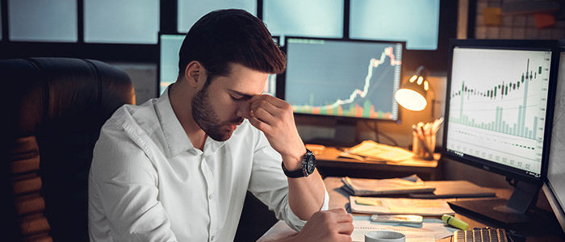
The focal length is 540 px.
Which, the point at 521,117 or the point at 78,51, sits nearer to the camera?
the point at 521,117

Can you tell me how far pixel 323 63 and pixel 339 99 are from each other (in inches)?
7.4

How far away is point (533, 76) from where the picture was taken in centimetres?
137

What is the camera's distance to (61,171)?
1.31 meters

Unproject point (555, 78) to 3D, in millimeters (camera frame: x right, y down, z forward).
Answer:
(653, -101, 1296)

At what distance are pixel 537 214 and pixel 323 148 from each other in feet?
3.79

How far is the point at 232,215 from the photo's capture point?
150 centimetres

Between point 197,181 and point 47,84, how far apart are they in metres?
0.42

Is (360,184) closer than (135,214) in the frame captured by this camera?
No

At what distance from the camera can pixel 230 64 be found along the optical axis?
4.15 ft

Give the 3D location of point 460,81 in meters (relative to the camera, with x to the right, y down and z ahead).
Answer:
(0.56, -0.12, 1.69)

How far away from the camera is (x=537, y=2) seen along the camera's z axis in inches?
93.1

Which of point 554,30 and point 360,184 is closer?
point 360,184

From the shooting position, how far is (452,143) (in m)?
1.73

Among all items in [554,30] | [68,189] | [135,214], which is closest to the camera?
[135,214]

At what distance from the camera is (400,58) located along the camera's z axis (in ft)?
8.02

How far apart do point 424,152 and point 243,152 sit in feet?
3.58

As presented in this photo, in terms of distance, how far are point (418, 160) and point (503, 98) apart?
824mm

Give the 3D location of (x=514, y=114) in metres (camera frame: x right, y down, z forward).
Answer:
(0.62, -0.02, 1.44)

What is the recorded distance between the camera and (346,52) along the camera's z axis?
2.51 metres

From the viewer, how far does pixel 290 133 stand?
4.29 ft

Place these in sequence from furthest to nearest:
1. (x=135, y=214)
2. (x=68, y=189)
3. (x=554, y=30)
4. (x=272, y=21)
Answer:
(x=272, y=21) → (x=554, y=30) → (x=68, y=189) → (x=135, y=214)

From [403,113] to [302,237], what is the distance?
5.38ft
